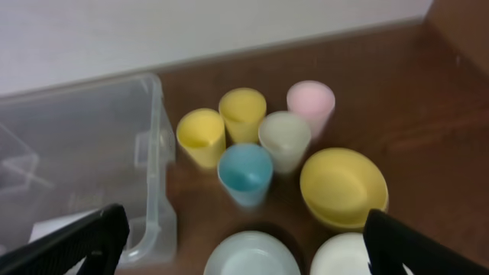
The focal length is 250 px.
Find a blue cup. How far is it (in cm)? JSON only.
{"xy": [245, 166], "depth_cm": 37.7}
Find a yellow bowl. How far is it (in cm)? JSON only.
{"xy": [344, 186], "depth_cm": 39.5}
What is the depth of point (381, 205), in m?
0.34
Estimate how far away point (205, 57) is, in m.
0.61
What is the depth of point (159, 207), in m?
0.27
